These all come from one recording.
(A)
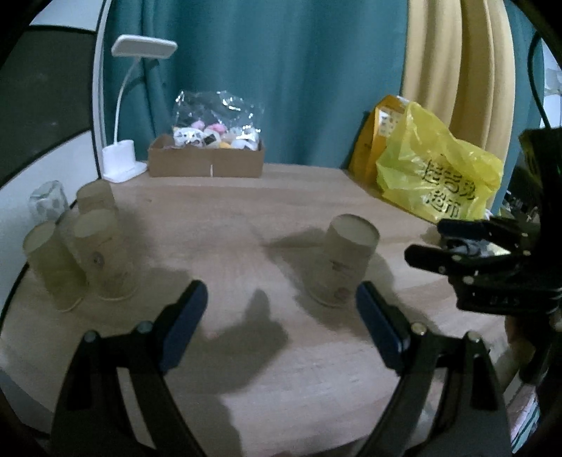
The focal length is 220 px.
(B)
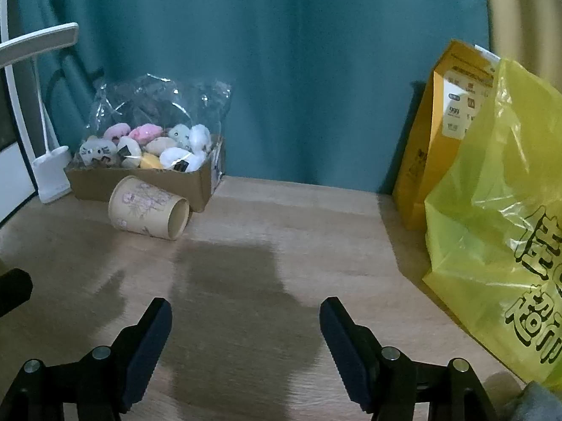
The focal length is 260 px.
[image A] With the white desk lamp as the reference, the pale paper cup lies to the right in the picture.
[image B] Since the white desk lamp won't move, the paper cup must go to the left in the image to meet it.
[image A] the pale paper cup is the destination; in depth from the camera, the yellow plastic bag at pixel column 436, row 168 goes closer
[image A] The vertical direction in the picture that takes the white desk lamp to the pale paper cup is down.
